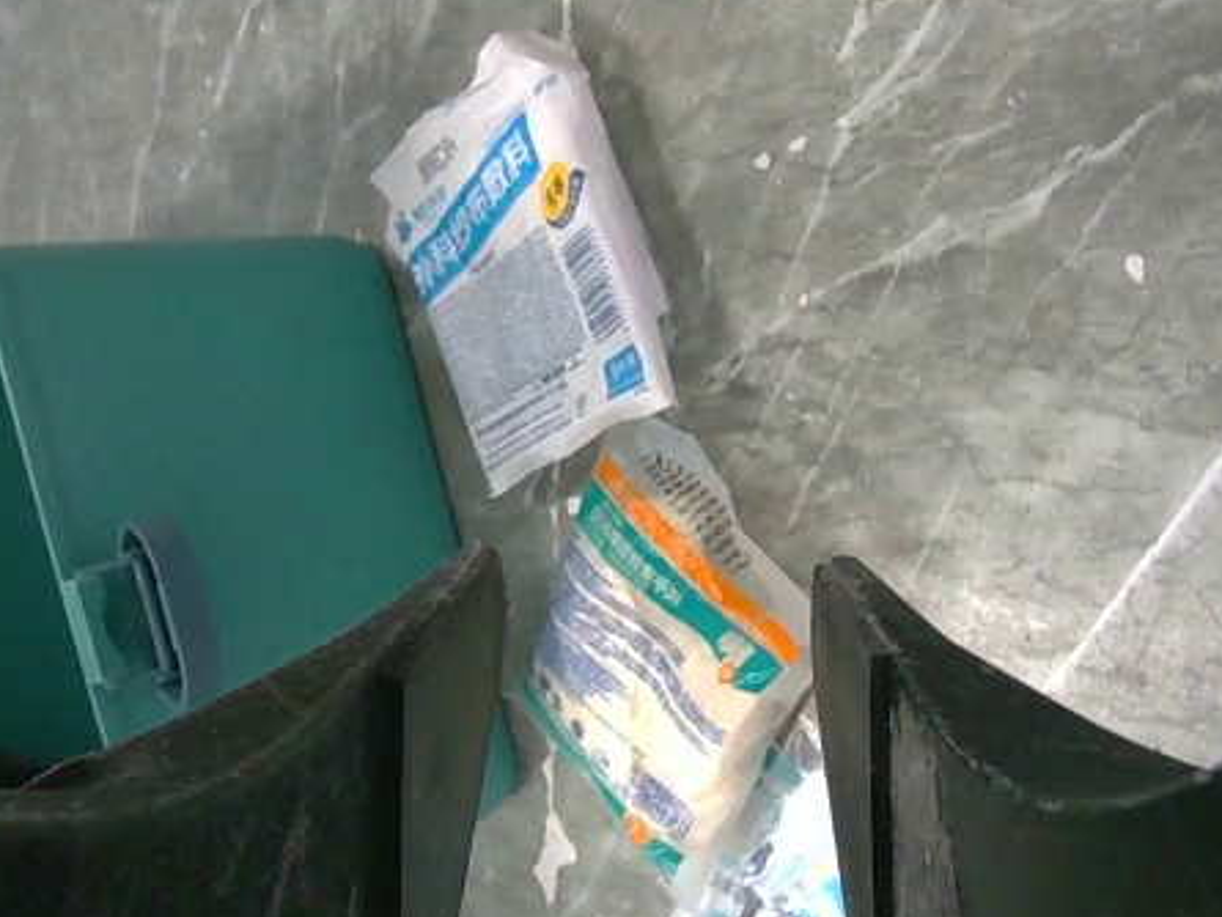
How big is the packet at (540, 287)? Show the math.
Physical span ≈ 10.3 cm
Edges: (460, 97), (601, 431)
Span in the image = sqrt((601 - 460)^2 + (431 - 97)^2) = 363 px
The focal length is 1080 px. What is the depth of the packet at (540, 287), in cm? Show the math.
Depth = focal length * physical span / span in the image = 1080 * 10.3 / 363 = 30.6 cm
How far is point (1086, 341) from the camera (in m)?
0.22
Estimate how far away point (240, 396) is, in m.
0.32
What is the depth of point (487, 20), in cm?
31.5
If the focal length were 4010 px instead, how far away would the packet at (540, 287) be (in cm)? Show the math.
Depth = focal length * physical span / span in the image = 4010 * 10.3 / 363 = 113.8 cm
